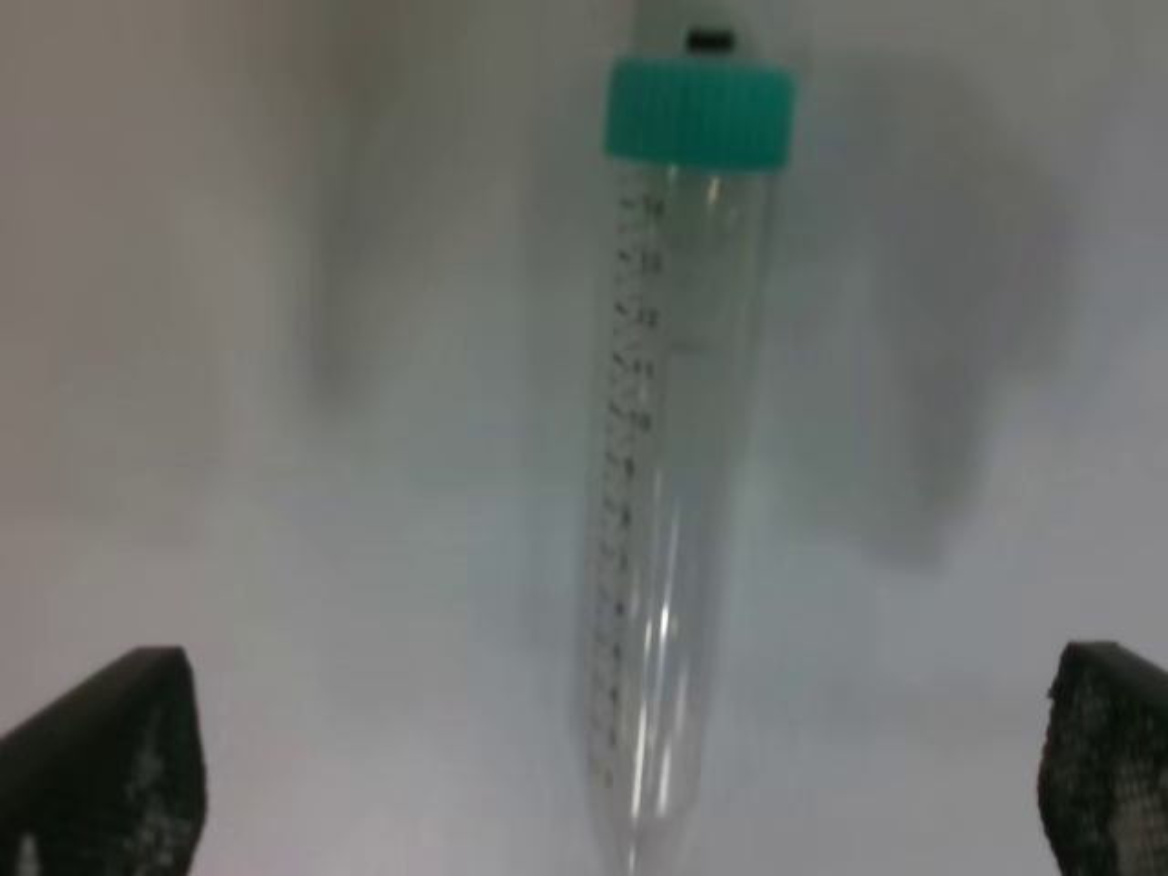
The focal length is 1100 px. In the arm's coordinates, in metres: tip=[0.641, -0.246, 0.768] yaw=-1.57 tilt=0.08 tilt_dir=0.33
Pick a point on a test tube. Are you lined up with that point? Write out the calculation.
Test tube: pixel (677, 493)
Spot straight below the gripper: (619, 585)
Gap right in the picture ≈ 0.008 m
Gap up in the picture ≈ 0.014 m
Picture right, in the arm's axes = (cos(yaw), sin(yaw)) = (cos(-1.57), sin(-1.57)) = (0.001, -1.000)
Picture up, in the arm's axes = (-sin(yaw), cos(yaw)) = (1.000, 0.001)
Move = gap right × picture right + gap up × picture up = 0.008 × (0.001, -1.000) + 0.014 × (1.000, 0.001) = (0.014, -0.008) m
New position = tip + move = (0.641, -0.246) + (0.014, -0.008) = (0.655, -0.254) m
Distance to move = √(0.014² + (-0.008)²) = 0.016 m
Lined up (within 0.02 m)? 0.016 < 0.02, so yes
